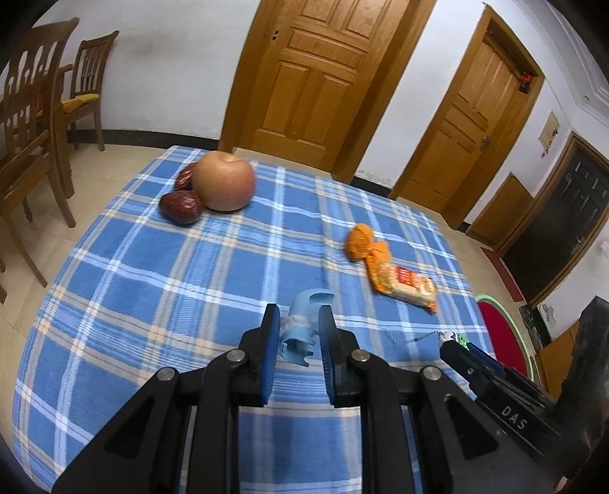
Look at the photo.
The distance from the camera to the blue plaid tablecloth at column 152, row 281 is 17 centimeters.
With the spot at pixel column 272, row 57 set to zero depth, the spot at pixel column 448, row 179 sits at 71 centimeters.
The z-distance from the camera to the apple at column 225, row 180 is 22 centimeters.
